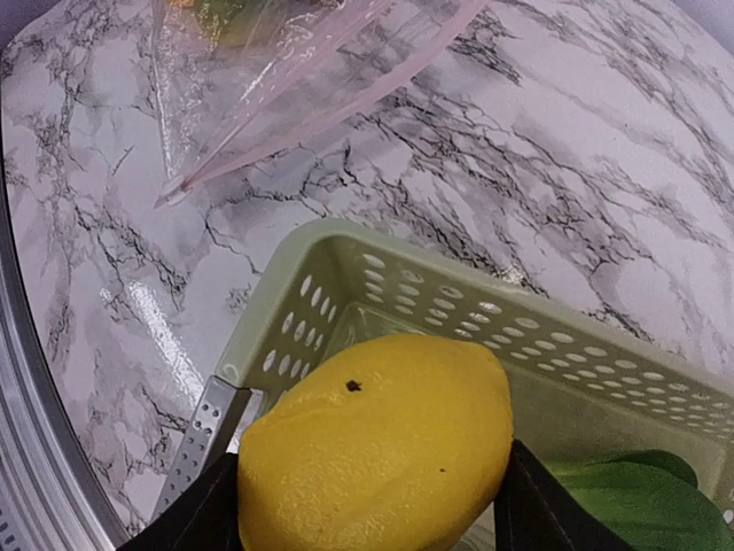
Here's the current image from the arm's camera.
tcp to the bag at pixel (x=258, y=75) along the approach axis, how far 0.237 metres
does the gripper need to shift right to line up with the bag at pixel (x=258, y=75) No
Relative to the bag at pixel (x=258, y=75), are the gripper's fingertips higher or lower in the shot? Lower
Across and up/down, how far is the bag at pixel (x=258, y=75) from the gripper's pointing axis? Left by 0.073 metres, up by 0.104 metres
